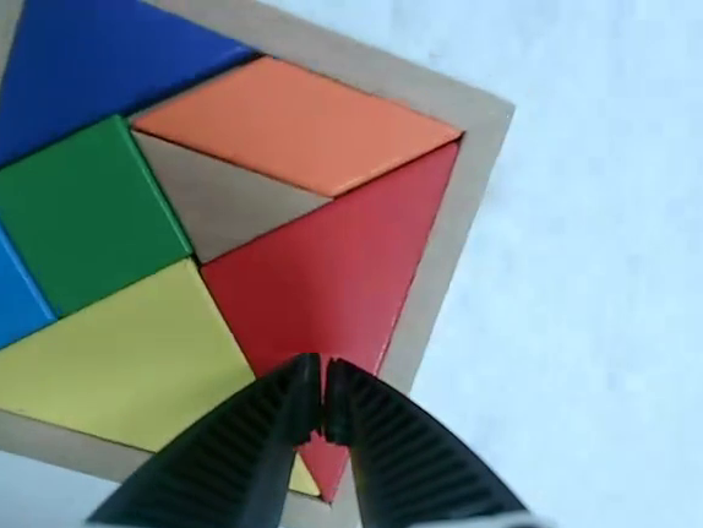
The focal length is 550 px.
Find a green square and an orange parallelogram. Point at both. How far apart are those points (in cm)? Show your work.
Green square: at (81, 214), depth ≈ 12.6 cm
Orange parallelogram: at (296, 123), depth ≈ 12.7 cm
Difference in the image plane ≈ 5.3 cm
Depth difference = 12.7 - 12.6 = 0.1 cm
Total distance = √(difference in the image plane² + depth difference²) = √(5.3² + 0.1²) = 5.3 cm
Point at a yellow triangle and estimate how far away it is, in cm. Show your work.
Location: (125, 360)
Opposite edges: (64, 317), (127, 445)
Span in the image = √((127 - 64)² + (445 - 317)²) = 143 px
Physical span ≈ 3.5 cm
Distance from the camera = focal length × physical span / span in the image = 550 × 3.5 / 143 = 13.5 cm
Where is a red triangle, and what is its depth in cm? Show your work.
Location: (338, 276)
Opposite edges: (327, 205), (391, 333)
Span in the image = √((391 - 327)² + (333 - 205)²) = 143 px
Physical span ≈ 3.6 cm
Distance from the camera = focal length × physical span / span in the image = 550 × 3.6 / 143 = 13.8 cm
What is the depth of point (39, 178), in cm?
12.4
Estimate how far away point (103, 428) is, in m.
0.139
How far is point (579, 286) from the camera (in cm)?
15.0
